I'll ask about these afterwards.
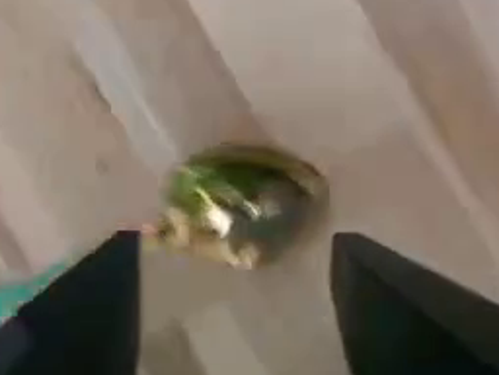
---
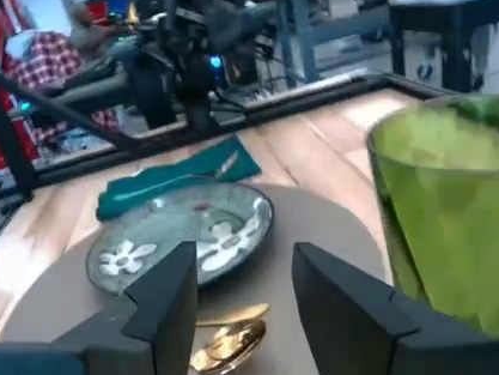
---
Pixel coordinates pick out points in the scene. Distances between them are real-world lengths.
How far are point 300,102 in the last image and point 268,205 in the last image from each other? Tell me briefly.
Looks like 41.6 cm.
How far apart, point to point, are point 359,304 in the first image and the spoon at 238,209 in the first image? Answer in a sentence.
The distance is about 11.0 cm.
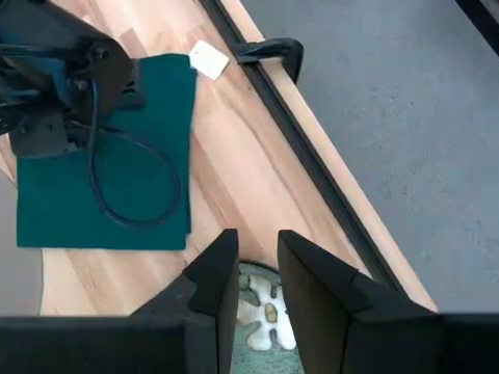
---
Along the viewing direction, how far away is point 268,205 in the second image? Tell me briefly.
Estimated at 42.6 cm.
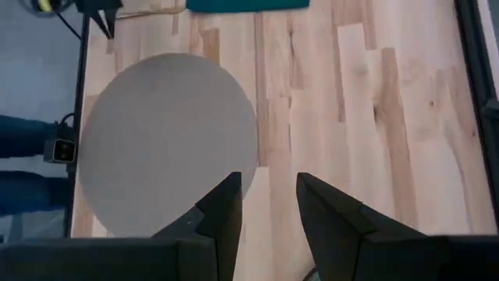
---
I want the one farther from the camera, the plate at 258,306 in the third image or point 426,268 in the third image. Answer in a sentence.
Point 426,268 in the third image is more distant.
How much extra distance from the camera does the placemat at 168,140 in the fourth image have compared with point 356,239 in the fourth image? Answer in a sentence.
I'd say 42.4 cm.
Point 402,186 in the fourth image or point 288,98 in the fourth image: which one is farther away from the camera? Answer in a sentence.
I'd go with point 288,98 in the fourth image.
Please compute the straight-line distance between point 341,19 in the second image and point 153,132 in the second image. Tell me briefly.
approx 229.7 cm
